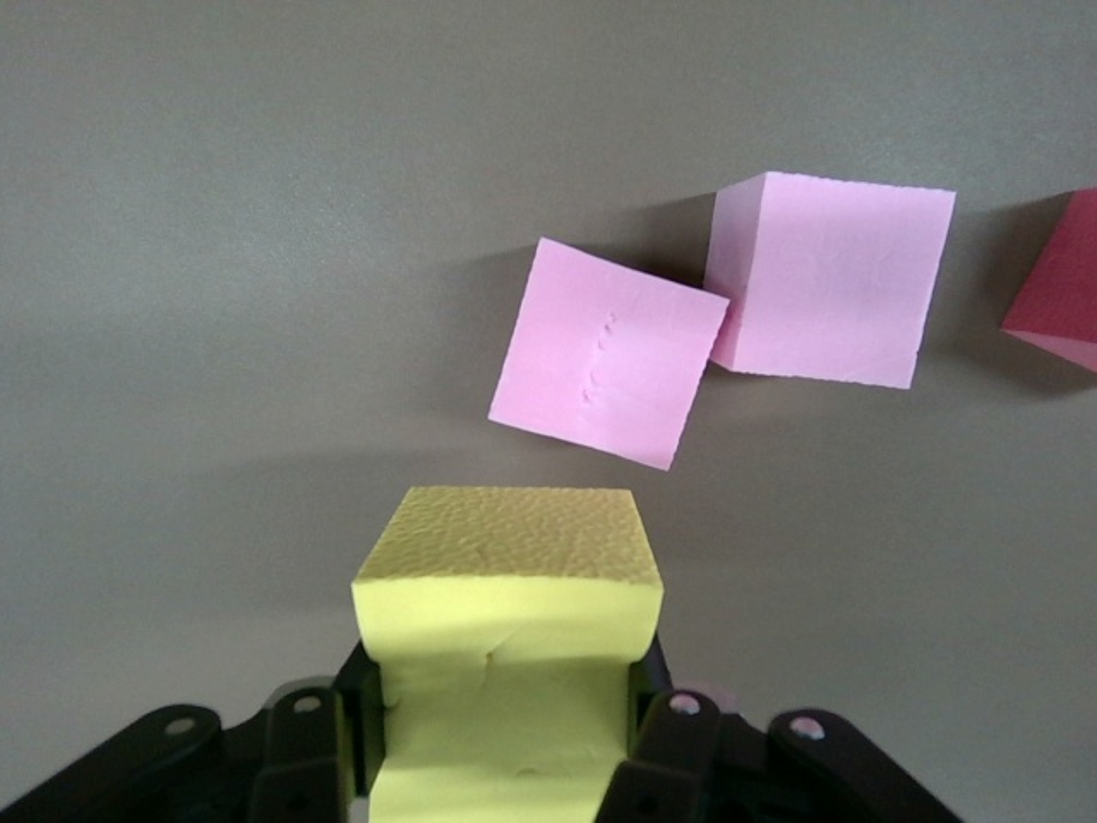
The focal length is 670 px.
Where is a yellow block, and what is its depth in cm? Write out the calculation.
Location: (508, 600)
Endpoints: (371, 654), (641, 654)
Size in the image = 641 − 371 = 270 px
Actual size ≈ 5.4 cm
Distance from the camera = focal length × actual size ÷ size in the image = 670 × 5.4 ÷ 270 = 13.4 cm
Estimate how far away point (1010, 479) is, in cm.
28.9
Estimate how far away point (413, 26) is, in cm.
24.3
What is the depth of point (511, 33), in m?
0.244
